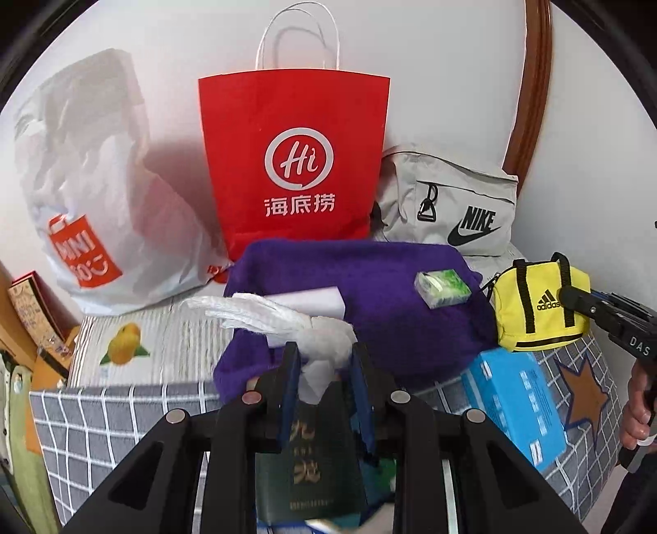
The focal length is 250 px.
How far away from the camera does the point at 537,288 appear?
0.535 ft

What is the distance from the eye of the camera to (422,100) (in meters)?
0.366

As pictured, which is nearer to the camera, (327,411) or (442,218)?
(327,411)

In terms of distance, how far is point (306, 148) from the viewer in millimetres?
273

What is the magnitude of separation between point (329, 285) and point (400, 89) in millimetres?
385

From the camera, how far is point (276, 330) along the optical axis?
0.138 metres

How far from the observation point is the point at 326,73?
0.209 m

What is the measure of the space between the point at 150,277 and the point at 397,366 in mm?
309

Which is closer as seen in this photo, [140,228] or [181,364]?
[140,228]

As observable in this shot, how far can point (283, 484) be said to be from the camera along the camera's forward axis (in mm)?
134

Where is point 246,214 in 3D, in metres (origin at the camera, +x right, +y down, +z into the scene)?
(-0.105, -0.096, 0.323)

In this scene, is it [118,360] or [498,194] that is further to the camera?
[498,194]

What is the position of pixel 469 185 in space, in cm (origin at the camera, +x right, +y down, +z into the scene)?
(25.5, -17.6, 36.4)

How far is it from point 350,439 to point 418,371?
0.341 ft

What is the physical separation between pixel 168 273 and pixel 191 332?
3.12 inches

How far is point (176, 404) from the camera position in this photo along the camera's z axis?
0.202 meters

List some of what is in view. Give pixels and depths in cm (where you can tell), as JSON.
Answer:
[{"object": "grey Nike bag", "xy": [451, 205], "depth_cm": 36.5}, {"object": "purple towel", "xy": [370, 295], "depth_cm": 33.9}, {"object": "dark green tissue pack", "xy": [307, 460], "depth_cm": 14.8}, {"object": "green tissue packet", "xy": [442, 287], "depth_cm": 32.4}, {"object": "red paper bag", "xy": [294, 160], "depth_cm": 28.1}, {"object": "white Miniso plastic bag", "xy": [95, 185]}]

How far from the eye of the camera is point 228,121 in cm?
22.6
